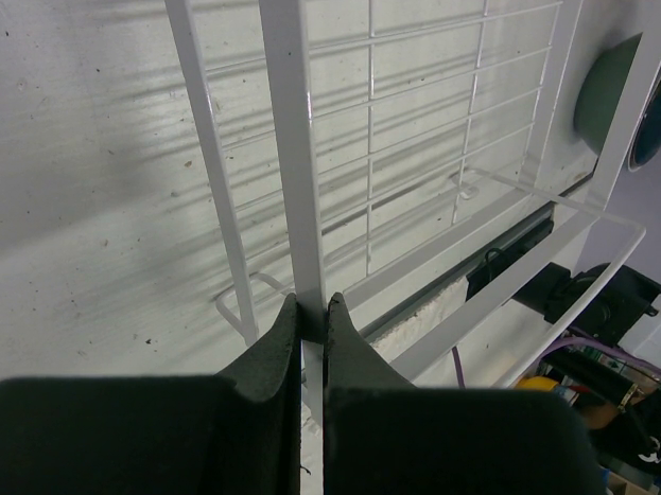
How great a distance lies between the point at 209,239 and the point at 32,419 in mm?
186

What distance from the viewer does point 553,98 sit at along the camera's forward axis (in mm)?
319

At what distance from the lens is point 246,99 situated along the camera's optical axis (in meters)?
0.193

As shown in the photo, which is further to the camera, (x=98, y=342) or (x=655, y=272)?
(x=655, y=272)

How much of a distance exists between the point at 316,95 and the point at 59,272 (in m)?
0.146

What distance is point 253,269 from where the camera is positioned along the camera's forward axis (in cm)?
24.0

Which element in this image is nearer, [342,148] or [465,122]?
[342,148]

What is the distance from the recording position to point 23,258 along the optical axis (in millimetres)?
160

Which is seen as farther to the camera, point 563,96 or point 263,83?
point 563,96

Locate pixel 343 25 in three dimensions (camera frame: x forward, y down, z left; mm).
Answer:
(212, -114, -7)

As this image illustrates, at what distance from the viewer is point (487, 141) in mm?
365

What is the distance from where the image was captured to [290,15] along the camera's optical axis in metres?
0.090

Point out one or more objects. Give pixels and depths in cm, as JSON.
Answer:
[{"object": "dark teal-green bowl", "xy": [602, 89], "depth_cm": 43.5}]

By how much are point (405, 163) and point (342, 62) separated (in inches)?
3.85

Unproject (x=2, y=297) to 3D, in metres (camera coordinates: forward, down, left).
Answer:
(0.161, 0.019, 0.127)

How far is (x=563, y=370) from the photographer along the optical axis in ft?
2.175

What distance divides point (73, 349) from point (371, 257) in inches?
7.90

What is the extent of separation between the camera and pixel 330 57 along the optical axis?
214 millimetres
